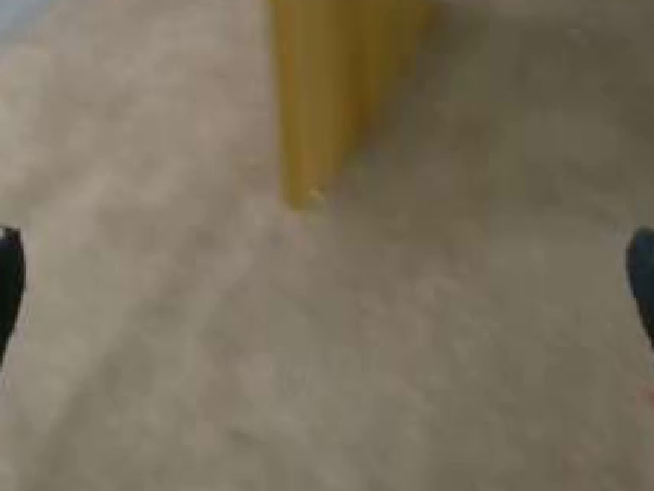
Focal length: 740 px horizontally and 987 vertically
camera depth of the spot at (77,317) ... 59.9 cm
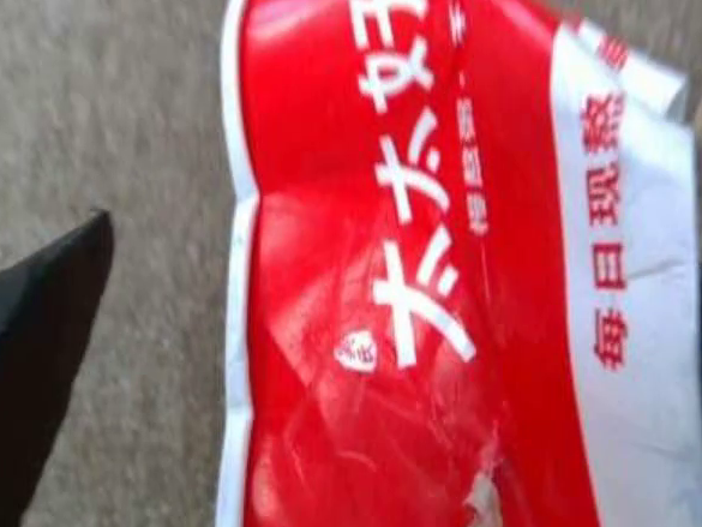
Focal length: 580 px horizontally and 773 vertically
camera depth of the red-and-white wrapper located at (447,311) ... 10.7 cm
